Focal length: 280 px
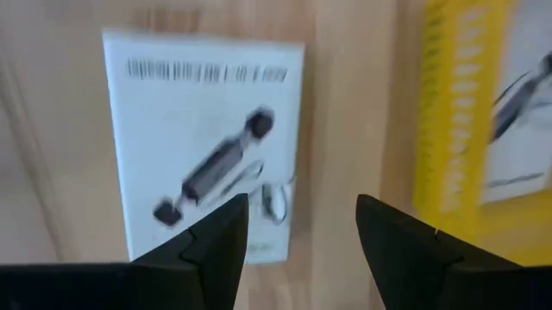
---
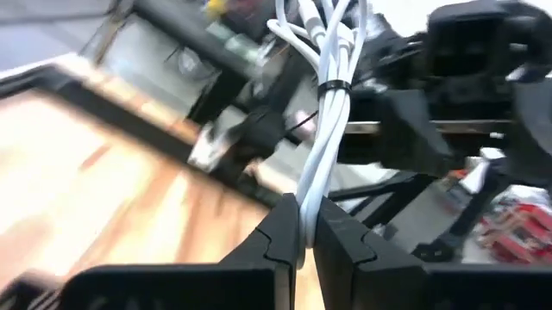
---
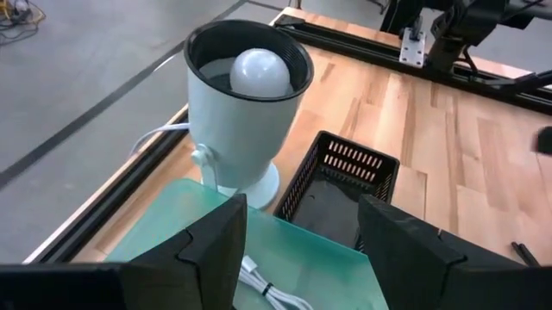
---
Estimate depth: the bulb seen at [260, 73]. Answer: That's 24.5 centimetres.
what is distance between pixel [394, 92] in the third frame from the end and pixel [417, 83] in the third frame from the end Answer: Estimated: 1.5 centimetres.
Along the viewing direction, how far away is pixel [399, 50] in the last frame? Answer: It's 63.7 centimetres away.
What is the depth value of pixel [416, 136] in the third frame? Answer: The camera is 47.9 centimetres from pixel [416, 136] in the third frame.
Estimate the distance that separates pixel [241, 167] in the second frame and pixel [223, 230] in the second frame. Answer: Close to 14.7 centimetres.
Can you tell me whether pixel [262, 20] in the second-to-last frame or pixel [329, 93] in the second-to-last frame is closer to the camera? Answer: Pixel [329, 93] in the second-to-last frame.
